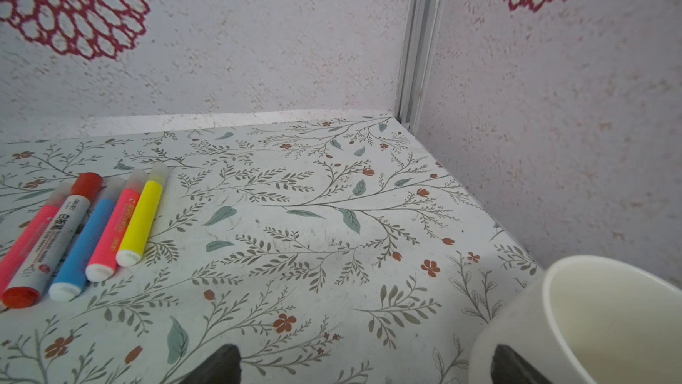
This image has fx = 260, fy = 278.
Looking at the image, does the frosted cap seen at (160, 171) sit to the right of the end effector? nope
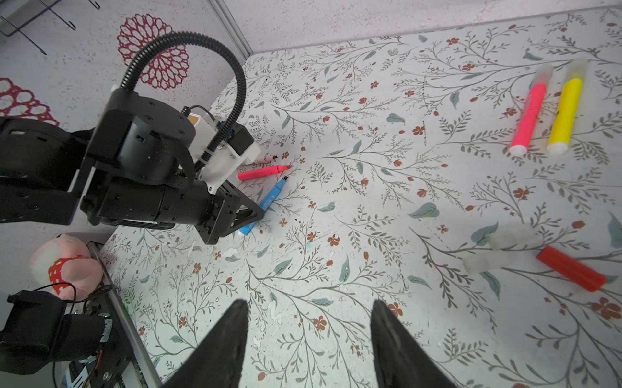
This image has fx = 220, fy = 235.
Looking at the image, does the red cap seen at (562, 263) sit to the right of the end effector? yep
